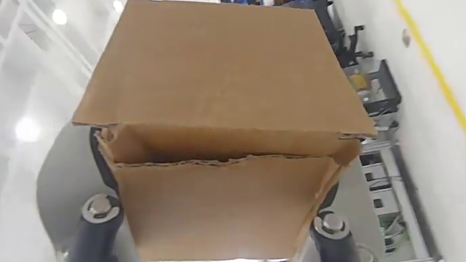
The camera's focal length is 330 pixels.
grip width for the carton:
0.077 m
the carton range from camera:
0.094 m
